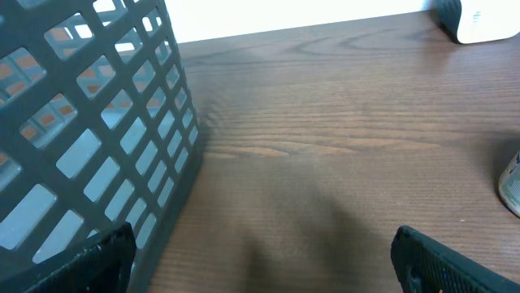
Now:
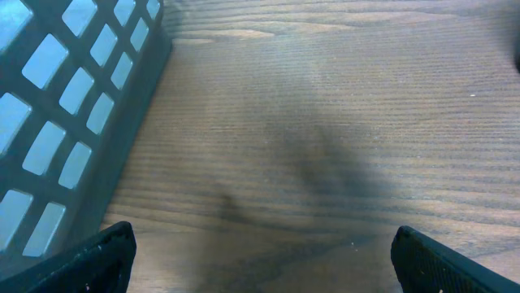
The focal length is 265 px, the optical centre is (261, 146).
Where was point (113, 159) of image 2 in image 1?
[147, 268]
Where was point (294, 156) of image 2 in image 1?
[307, 272]
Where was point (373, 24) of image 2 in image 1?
[371, 149]
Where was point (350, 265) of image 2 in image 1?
out of view
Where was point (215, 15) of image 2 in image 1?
[240, 133]
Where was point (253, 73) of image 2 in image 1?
[271, 188]
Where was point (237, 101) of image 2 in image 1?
[257, 214]
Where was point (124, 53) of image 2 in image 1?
[169, 177]
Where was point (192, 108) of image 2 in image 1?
[217, 218]
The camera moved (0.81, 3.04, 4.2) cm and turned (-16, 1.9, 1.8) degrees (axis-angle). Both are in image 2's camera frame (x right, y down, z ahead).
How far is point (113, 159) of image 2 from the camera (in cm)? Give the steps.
In image 1: (147, 268)
Lens distortion: small
Without the rotation = (147, 268) rotated by (16, -1.9, -1.8) degrees = (149, 191)
Shift in x = 149 - 113 = 36 px
Pixels from centre = 149 - 261 = -112 px
Depth = (focal length * move right - pixels from centre * move ahead) / shift = (265 * 0.81 - (-112) * 4.2) / 36 = (214.65 - (-470.4)) / 36 = 685.05 / 36 = 19.0 cm
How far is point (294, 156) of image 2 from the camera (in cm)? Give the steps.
In image 1: (307, 272)
Lens distortion: small
Without the rotation = (307, 272) rotated by (16, -1.9, -1.8) degrees = (297, 188)
Shift in y = 188 - 156 = 32 px
Pixels from centre = 188 - 146 = 42 px
Depth = (focal length * move down - pixels from centre * move ahead) / shift = (265 * 3.04 - 42 * 4.2) / 32 = (805.6 - 176.4) / 32 = 629.2 / 32 = 19.7 cm
